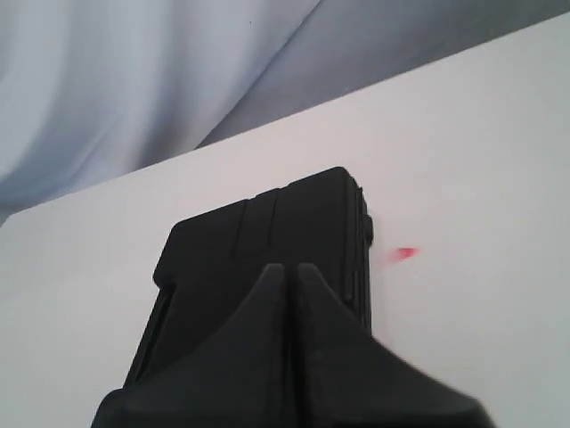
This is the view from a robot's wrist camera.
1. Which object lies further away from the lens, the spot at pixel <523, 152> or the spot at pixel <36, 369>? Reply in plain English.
For the spot at pixel <523, 152> versus the spot at pixel <36, 369>, the deeper object is the spot at pixel <36, 369>.
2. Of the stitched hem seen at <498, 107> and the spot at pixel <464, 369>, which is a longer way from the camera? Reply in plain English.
I can't answer that: there isn't a stitched hem in the photo.
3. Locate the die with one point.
This image doesn't seem to have a die in it.
